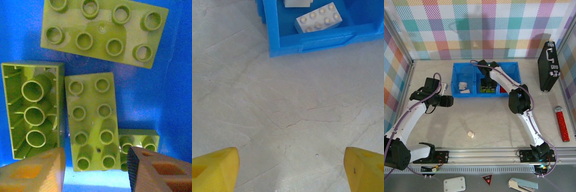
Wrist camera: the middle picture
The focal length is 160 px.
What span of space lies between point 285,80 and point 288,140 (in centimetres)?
9.1

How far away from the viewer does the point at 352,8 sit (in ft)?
0.785

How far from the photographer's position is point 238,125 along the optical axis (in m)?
0.228

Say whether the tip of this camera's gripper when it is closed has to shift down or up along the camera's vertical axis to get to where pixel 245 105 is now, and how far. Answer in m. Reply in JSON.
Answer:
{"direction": "up", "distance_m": 0.021}

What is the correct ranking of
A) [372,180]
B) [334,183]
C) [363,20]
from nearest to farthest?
1. [372,180]
2. [363,20]
3. [334,183]

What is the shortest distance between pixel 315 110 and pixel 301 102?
0.083ft

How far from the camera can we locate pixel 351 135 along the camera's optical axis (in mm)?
249

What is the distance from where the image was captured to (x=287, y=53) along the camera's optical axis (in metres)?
0.208

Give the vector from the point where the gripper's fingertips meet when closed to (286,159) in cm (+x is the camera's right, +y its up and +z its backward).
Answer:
(-0.4, -6.0, -14.2)

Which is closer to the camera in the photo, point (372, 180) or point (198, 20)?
point (372, 180)

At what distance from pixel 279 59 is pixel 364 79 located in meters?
0.144

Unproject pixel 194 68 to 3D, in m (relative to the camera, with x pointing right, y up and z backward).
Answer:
(-0.133, 0.039, -0.224)

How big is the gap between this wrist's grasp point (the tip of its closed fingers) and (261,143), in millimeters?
148

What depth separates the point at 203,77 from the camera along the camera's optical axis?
225 mm

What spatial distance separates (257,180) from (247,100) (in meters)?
0.118

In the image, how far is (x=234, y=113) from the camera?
228 mm

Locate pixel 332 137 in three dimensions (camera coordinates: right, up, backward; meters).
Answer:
(0.069, -0.065, -0.245)

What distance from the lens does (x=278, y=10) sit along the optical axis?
24.0 centimetres

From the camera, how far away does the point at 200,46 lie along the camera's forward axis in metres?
0.226

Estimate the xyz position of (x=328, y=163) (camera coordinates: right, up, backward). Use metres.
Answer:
(0.063, -0.106, -0.242)

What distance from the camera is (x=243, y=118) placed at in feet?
0.752

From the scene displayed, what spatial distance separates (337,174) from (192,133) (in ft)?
0.735

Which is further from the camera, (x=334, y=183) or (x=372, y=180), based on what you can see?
(x=334, y=183)

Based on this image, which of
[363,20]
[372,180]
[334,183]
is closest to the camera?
[372,180]

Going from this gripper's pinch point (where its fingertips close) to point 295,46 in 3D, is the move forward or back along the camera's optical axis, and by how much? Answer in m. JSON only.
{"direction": "forward", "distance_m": 0.095}

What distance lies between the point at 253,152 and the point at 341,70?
7.30 inches

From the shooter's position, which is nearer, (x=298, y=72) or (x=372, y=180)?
(x=372, y=180)
